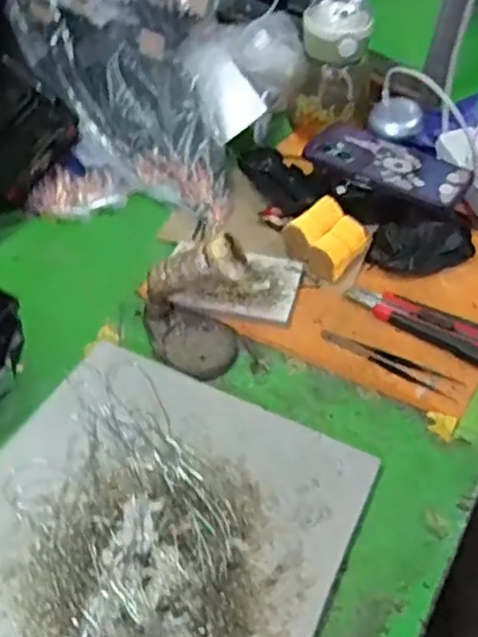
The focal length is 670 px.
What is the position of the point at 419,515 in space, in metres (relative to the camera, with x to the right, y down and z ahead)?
(0.133, 0.145, 0.481)

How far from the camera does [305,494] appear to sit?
0.480 metres

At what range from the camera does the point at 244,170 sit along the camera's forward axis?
73.3 centimetres

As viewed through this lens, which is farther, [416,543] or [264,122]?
[264,122]

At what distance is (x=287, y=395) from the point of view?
556 millimetres

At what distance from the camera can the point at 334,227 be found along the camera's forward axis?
0.650 meters

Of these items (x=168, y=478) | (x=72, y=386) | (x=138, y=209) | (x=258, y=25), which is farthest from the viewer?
(x=258, y=25)

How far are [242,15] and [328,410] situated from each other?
78.5 centimetres

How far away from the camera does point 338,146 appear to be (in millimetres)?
710

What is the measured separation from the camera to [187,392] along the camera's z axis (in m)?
0.541

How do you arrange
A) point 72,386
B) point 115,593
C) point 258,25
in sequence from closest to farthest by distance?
1. point 115,593
2. point 72,386
3. point 258,25

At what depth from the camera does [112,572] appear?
43.6 cm

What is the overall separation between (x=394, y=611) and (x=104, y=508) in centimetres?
20.8

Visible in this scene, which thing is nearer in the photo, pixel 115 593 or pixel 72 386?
pixel 115 593

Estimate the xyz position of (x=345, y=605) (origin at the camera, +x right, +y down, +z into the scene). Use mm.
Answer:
(71, 190, 436)

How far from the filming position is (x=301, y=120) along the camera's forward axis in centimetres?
79.9

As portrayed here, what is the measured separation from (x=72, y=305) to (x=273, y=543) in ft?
0.966

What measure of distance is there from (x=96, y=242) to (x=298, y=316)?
0.222 m

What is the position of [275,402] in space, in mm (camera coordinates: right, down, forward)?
(31, 70, 551)

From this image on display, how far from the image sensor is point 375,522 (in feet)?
1.554

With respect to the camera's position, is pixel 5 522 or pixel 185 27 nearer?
pixel 5 522

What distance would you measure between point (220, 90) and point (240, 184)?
110 mm

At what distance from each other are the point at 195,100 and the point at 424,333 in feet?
1.172
